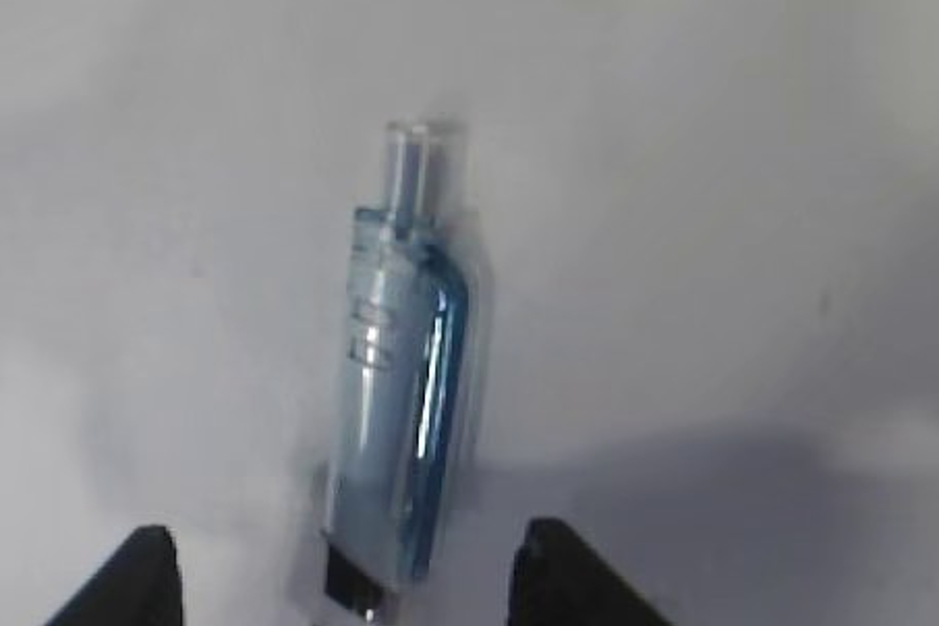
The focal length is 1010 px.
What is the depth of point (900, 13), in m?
0.124
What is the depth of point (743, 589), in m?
0.134
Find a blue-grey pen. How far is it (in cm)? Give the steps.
Pixel: (409, 303)
Edge pixels: (328, 495), (443, 508)
Size in the image = √((443 − 328)² + (508 − 495)²) = 116 px
Physical size ≈ 1.5 cm
Depth = focal length × physical size ÷ size in the image = 1010 × 1.5 ÷ 116 = 13.1 cm
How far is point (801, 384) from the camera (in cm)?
13.0
